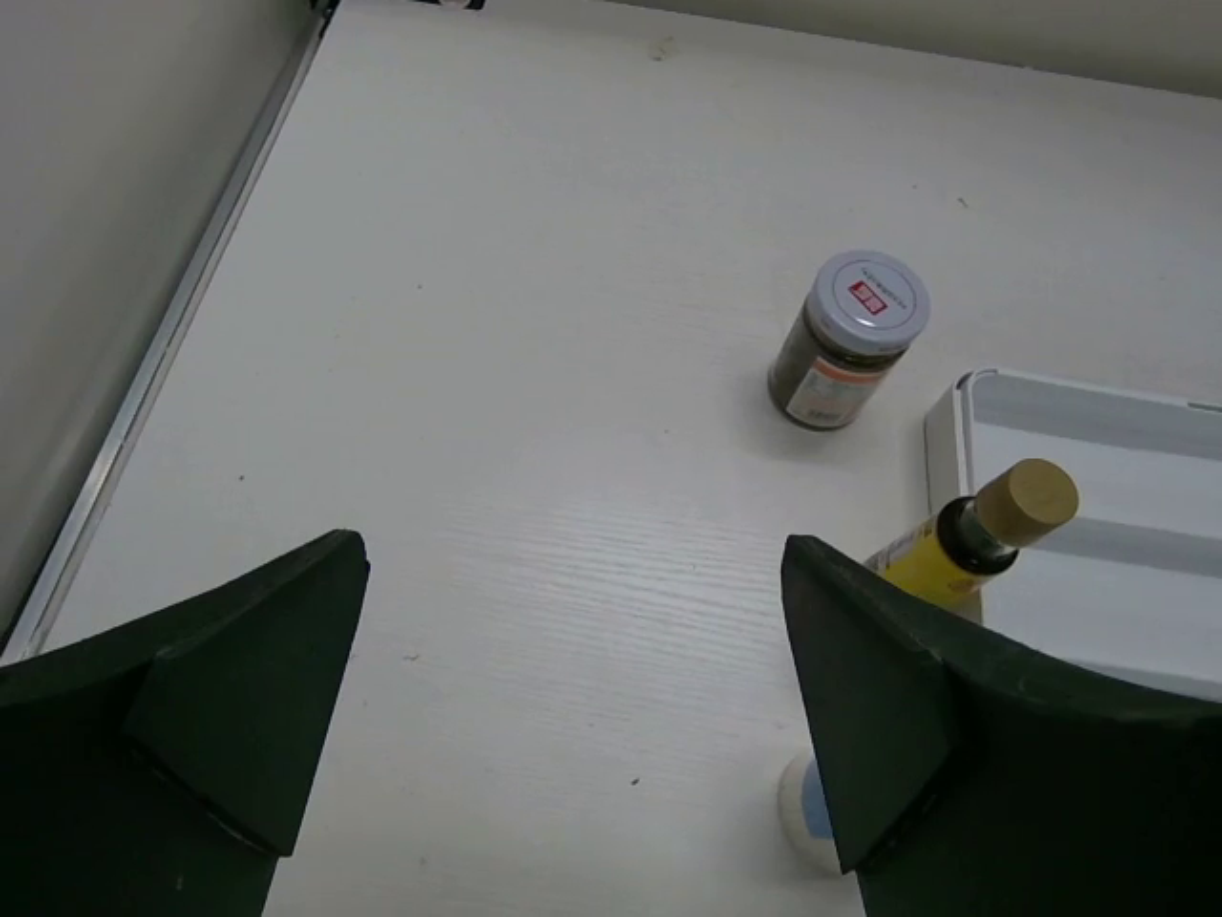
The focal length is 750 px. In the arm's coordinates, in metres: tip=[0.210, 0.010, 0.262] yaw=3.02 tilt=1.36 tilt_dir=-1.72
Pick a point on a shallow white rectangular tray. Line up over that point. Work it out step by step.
Shallow white rectangular tray: at (1117, 593)
Where the gripper would land: (540, 729)
Offset right in the image ~ 0.325 m
Offset up in the image ~ 0.074 m
Image right, in the arm's axes = (cos(yaw), sin(yaw)) = (cos(3.02), sin(3.02)) = (-0.993, 0.121)
Image up, in the arm's axes = (-sin(yaw), cos(yaw)) = (-0.121, -0.993)
Move = offset right * image right + offset up * image up = 0.325 * (-0.993, 0.121) + 0.074 * (-0.121, -0.993) = (-0.332, -0.034) m
Goal = tip + move = (0.210, 0.010) + (-0.332, -0.034) = (-0.122, -0.024) m
Length of the move = sqrt((-0.332)**2 + (-0.034)**2) = 0.334 m
Lined up to begin with (within 0.02 m)? 0.334 >= 0.02, so no
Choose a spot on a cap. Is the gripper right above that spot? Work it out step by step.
Cap: at (867, 300)
Where the gripper would land: (540, 729)
Offset right in the image ~ 0.160 m
Offset up in the image ~ 0.199 m
Image right, in the arm's axes = (cos(yaw), sin(yaw)) = (cos(3.02), sin(3.02)) = (-0.993, 0.121)
Image up, in the arm's axes = (-sin(yaw), cos(yaw)) = (-0.121, -0.993)
Move = offset right * image right + offset up * image up = 0.160 * (-0.993, 0.121) + 0.199 * (-0.121, -0.993) = (-0.183, -0.178) m
Goal = tip + move = (0.210, 0.010) + (-0.183, -0.178) = (0.027, -0.168) m
Length of the move = sqrt((-0.183)**2 + (-0.178)**2) = 0.255 m
Lined up (within 0.02 m)? 0.255 >= 0.02, so no
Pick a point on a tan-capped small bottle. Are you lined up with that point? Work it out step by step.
Tan-capped small bottle: at (969, 543)
Where the gripper would land: (540, 729)
Offset right in the image ~ 0.174 m
Offset up in the image ~ 0.060 m
Image right, in the arm's axes = (cos(yaw), sin(yaw)) = (cos(3.02), sin(3.02)) = (-0.993, 0.121)
Image up, in the arm's axes = (-sin(yaw), cos(yaw)) = (-0.121, -0.993)
Move = offset right * image right + offset up * image up = 0.174 * (-0.993, 0.121) + 0.060 * (-0.121, -0.993) = (-0.180, -0.039) m
Goal = tip + move = (0.210, 0.010) + (-0.180, -0.039) = (0.030, -0.029) m
Length of the move = sqrt((-0.180)**2 + (-0.039)**2) = 0.184 m
Lined up (within 0.02 m)? 0.184 >= 0.02, so no
